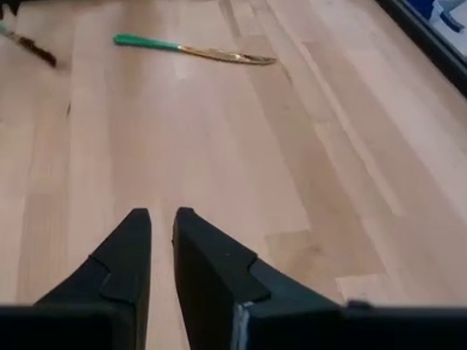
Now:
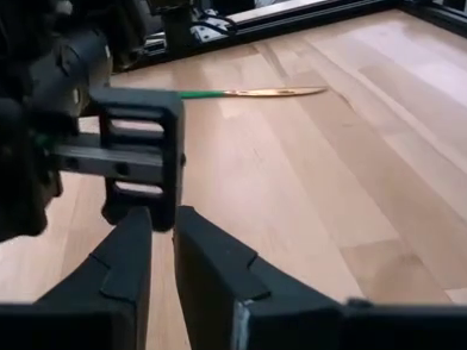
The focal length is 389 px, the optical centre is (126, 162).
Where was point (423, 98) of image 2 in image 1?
[351, 87]
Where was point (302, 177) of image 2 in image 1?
[242, 160]
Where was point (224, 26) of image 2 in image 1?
out of view
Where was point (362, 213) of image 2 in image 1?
[287, 203]
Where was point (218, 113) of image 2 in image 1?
[171, 72]
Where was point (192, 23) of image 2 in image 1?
out of view
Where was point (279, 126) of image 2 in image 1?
[227, 98]
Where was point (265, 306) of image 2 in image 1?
on the gripper
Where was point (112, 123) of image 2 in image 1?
moved
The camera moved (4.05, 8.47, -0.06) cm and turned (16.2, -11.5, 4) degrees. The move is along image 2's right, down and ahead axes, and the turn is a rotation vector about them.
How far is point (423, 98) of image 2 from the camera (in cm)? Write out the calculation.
Match in image 1: (351, 87)
Lens distortion: small
Without the rotation = (351, 87) rotated by (-16.2, 11.5, -4) degrees = (461, 175)
Disparity in y = 175 − 98 = 77 px
Pixels from centre = 175 − 162 = 13 px
Depth = (focal length × move down − pixels from centre × move ahead) / disparity = (389 × 8.47 − 13 × (-0.06)) / 77 = (3294.83 − (-0.78)) / 77 = 3295.61 / 77 = 42.8 cm
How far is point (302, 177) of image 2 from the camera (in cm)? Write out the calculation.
Match in image 1: (242, 160)
Lens distortion: small
Without the rotation = (242, 160) rotated by (-16.2, 11.5, -4) degrees = (344, 266)
Disparity in y = 266 − 177 = 89 px
Pixels from centre = 266 − 162 = 104 px
Depth = (focal length × move down − pixels from centre × move ahead) / disparity = (389 × 8.47 − 104 × (-0.06)) / 89 = (3294.83 − (-6.24)) / 89 = 3301.07 / 89 = 37.1 cm
